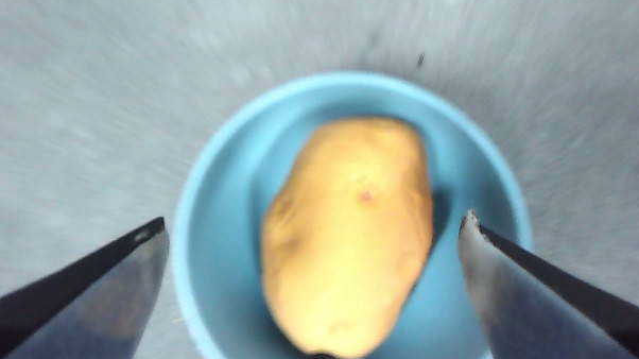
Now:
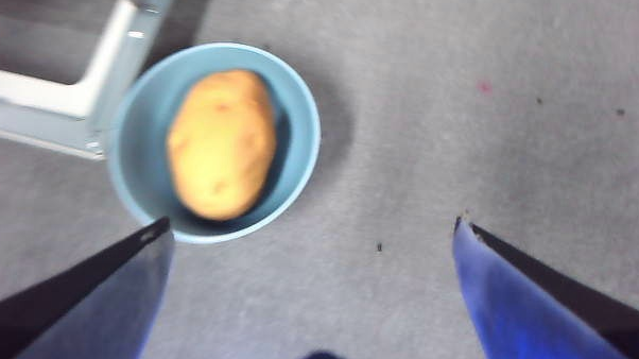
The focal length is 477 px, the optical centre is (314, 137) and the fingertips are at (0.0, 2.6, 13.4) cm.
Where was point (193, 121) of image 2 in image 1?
[316, 211]
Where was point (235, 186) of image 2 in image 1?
[366, 329]
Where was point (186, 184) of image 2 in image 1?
[286, 307]
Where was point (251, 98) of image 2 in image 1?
[412, 187]
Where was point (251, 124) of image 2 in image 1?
[407, 236]
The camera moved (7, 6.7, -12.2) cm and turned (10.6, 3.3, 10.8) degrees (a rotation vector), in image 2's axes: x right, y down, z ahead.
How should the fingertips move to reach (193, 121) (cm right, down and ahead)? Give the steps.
Same point in image 1: (316, 211)
Lens distortion: small
Corrected for the turn = (316, 211) rotated by (-10.6, -3.3, -10.8) degrees = (311, 306)
Disparity in y = 306 − 121 = 185 px
Pixels from centre = 306 − 137 = 169 px
Depth = (focal length × move down − pixels from centre × move ahead) ÷ disparity = (477 × 6.7 − 169 × (-12.2)) ÷ 185 = (3195.9 − (-2061.8)) ÷ 185 = 5257.7 ÷ 185 = 28.4 cm
Right of the camera = (x − centre x) × depth ÷ focal length = (193 − 314) × 28.4 ÷ 477 = -7.2 cm
Down from the camera = (y − centre y) × depth ÷ focal length = (121 − 137) × 28.4 ÷ 477 = -1.0 cm
Offset = (right, down, depth) − fingertips = (-7.2, -1.0, 28.4) − (0.0, 2.6, 13.4) = (-7.2, -3.6, 15.0) cm
If I closed now, would that point be between the fingertips? no
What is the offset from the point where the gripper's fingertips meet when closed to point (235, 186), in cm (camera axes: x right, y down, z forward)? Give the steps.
Same point in image 1: (366, 329)
Lens distortion: small
Corrected for the turn = (366, 329) rotated by (-10.6, -3.3, -10.8) degrees = (389, 426)
Disparity in y = 426 − 186 = 240 px
Pixels from centre = 426 − 137 = 289 px
Depth = (focal length × move down − pixels from centre × move ahead) ÷ disparity = (477 × 6.7 − 289 × (-12.2)) ÷ 240 = (3195.9 − (-3525.8)) ÷ 240 = 6721.7 ÷ 240 = 28.0 cm
Right of the camera = (x − centre x) × depth ÷ focal length = (235 − 314) × 28.0 ÷ 477 = -4.6 cm
Down from the camera = (y − centre y) × depth ÷ focal length = (186 − 137) × 28.0 ÷ 477 = 2.9 cm
Offset = (right, down, depth) − fingertips = (-4.6, 2.9, 28.0) − (0.0, 2.6, 13.4) = (-4.6, 0.3, 14.6) cm
If I closed now, would that point be between the fingertips? no
